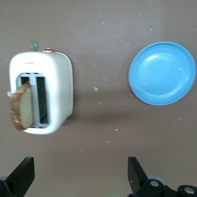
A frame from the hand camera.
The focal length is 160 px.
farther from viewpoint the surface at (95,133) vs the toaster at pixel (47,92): The surface at (95,133)
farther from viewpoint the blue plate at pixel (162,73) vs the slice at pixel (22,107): The blue plate
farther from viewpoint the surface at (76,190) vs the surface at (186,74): The surface at (76,190)
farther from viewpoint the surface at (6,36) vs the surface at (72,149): The surface at (72,149)
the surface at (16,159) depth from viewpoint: 65 centimeters
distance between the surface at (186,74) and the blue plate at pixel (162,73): 7 centimeters
